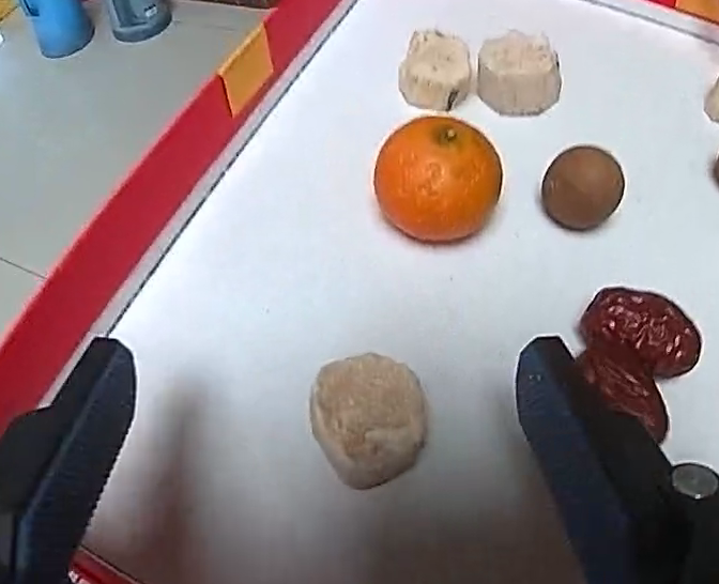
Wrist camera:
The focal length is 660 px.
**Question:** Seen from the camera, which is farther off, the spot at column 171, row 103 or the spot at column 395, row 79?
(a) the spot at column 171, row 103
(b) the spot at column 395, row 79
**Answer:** (a)

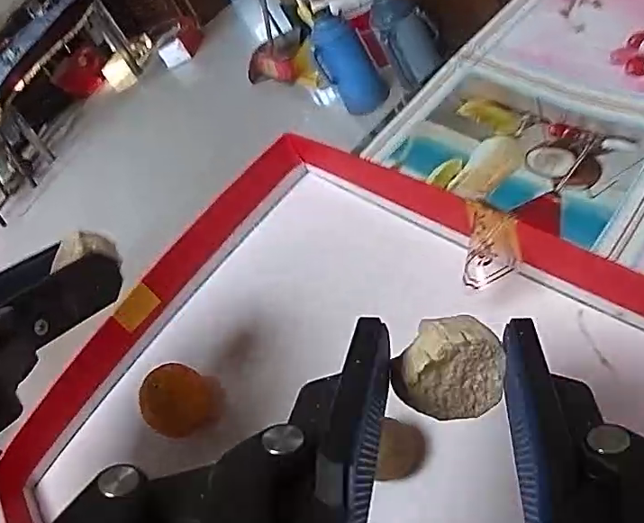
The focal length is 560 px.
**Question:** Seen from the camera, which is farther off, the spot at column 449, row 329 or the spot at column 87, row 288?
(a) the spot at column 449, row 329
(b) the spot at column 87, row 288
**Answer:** (b)

